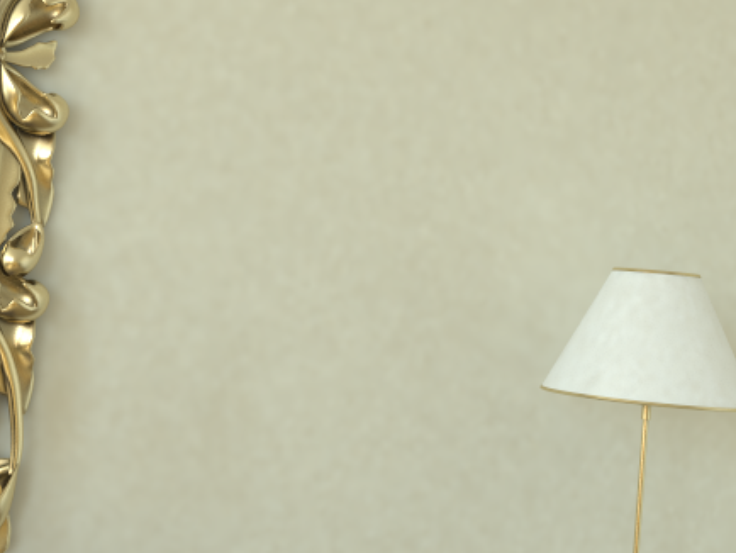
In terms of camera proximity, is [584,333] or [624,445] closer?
[584,333]

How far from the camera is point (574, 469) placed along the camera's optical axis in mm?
3031

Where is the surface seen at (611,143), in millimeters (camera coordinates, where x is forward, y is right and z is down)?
(3045, 492, -270)

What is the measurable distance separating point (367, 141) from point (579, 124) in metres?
0.46

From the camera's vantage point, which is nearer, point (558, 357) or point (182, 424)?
point (182, 424)

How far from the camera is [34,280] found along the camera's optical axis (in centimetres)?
256

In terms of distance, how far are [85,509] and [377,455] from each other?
557mm

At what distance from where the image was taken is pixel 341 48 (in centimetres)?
281

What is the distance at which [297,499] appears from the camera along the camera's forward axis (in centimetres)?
281

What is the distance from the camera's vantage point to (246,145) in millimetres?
2744

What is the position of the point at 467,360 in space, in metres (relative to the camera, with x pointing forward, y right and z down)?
(2.93, 0.19, 0.16)

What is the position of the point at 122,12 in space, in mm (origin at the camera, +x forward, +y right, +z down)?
(2646, -437, -470)

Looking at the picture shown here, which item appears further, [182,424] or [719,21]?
[719,21]

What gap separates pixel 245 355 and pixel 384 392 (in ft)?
0.94

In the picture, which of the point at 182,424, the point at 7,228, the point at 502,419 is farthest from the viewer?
the point at 502,419

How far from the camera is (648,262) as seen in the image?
3.09 m

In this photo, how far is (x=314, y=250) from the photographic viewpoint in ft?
9.20

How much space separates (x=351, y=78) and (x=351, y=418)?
0.64m

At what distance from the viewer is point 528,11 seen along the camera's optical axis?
2.96 metres

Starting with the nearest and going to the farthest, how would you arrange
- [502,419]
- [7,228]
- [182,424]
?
[7,228] < [182,424] < [502,419]

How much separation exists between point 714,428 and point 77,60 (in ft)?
4.95

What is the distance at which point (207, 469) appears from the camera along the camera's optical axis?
108 inches

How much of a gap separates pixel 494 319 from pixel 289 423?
461mm
